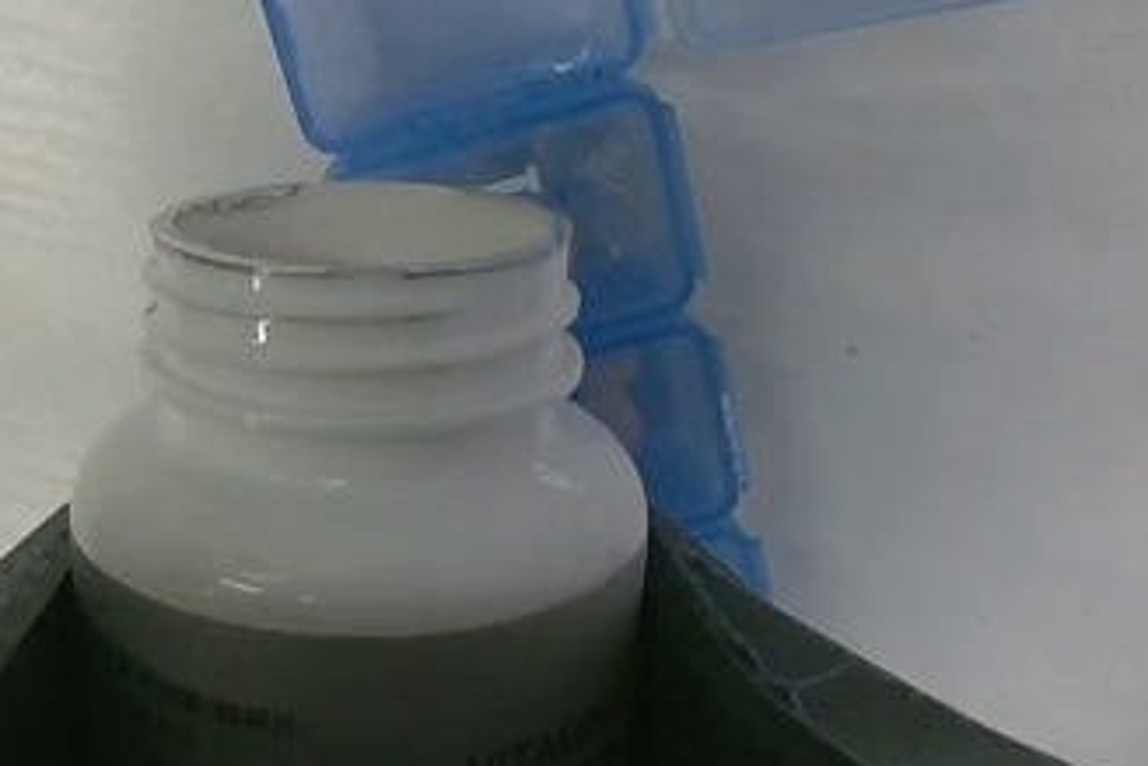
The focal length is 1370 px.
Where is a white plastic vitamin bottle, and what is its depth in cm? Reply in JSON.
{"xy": [362, 540], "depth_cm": 9.7}
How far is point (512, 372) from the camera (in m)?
0.101
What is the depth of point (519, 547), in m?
0.100
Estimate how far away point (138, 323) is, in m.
0.180
